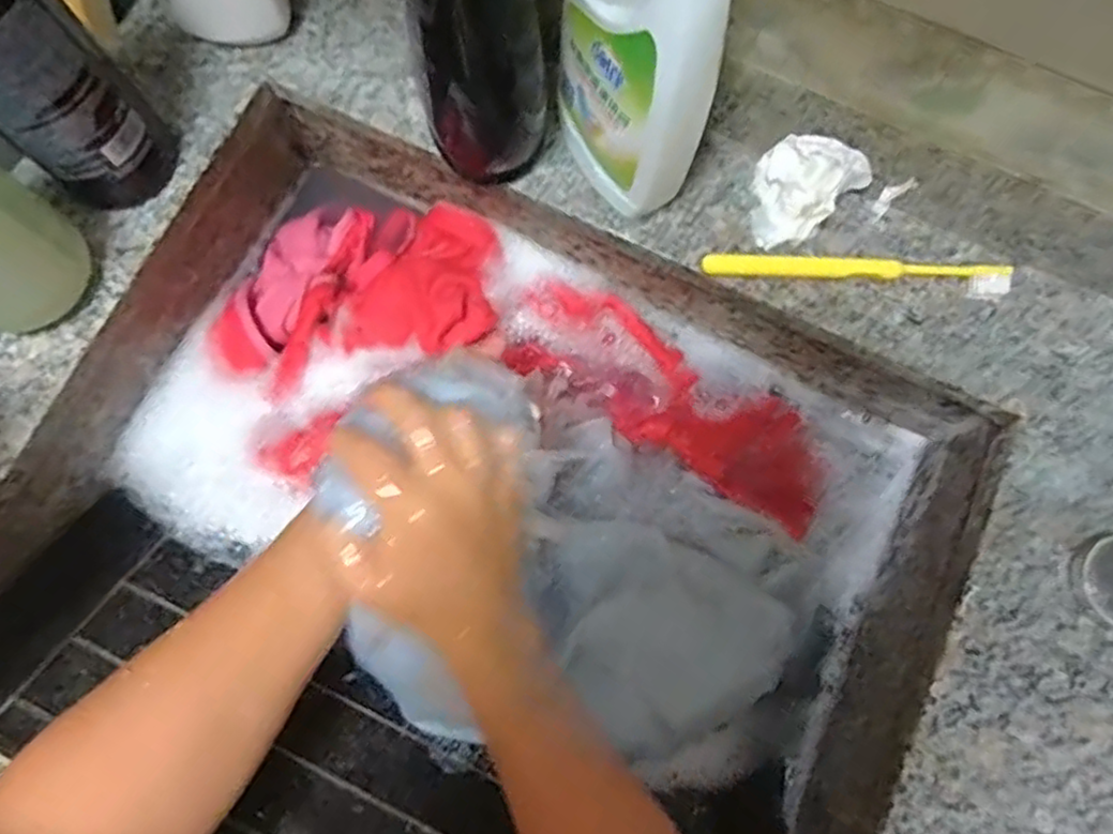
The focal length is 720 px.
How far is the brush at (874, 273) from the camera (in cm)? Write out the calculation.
Edge pixels: (698, 263), (1011, 281)
Real size across the view ≈ 18.4 cm
Apparent size = √((1011 - 698)² + (281 - 263)²) = 314 px
Depth = focal length · real size / apparent size = 720 · 18.4 / 314 = 42.2 cm
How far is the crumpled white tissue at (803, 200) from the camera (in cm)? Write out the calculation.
Edge pixels: (754, 245), (861, 151)
Real size across the view ≈ 8.2 cm
Apparent size = √((861 - 754)² + (245 - 151)²) = 142 px
Depth = focal length · real size / apparent size = 720 · 8.2 / 142 = 41.6 cm
